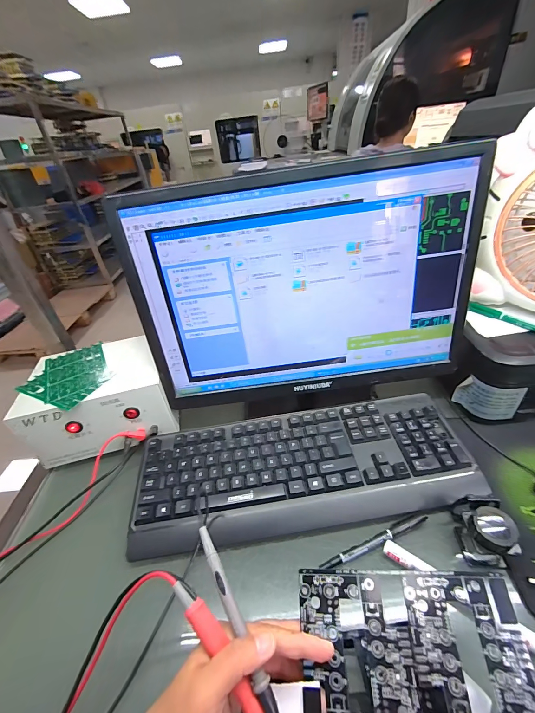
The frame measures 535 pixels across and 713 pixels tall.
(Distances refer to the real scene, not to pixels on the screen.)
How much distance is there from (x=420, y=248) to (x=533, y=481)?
1.047 ft

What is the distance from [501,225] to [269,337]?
0.358 m

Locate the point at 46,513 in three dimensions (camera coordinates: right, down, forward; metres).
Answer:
(-0.318, 0.226, 0.438)

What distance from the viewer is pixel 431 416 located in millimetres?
440

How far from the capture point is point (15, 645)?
1.074 ft

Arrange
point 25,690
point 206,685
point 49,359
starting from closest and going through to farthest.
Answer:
point 206,685 → point 25,690 → point 49,359

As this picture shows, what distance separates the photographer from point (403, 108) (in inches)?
54.90

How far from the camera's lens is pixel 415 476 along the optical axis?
379mm

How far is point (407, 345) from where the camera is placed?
0.436 meters

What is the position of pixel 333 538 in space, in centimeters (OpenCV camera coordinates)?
(7.6, 21.0, 35.1)

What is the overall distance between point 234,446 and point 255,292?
0.211 meters

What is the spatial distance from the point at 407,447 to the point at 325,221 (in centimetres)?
30.6

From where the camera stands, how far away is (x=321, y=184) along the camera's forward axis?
0.343 meters

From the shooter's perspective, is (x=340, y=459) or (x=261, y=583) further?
(x=340, y=459)

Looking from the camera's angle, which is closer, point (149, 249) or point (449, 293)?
point (149, 249)

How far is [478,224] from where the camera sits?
0.367 meters

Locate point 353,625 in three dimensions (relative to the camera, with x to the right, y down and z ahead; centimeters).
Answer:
(6.7, 21.1, 23.9)

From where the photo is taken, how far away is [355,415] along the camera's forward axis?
448 mm

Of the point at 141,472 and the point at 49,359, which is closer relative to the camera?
the point at 141,472

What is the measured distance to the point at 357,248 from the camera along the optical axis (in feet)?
1.226

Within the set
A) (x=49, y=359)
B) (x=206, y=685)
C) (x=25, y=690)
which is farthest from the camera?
(x=49, y=359)

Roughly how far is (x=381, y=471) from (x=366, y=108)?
8.292ft

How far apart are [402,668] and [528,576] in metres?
0.177
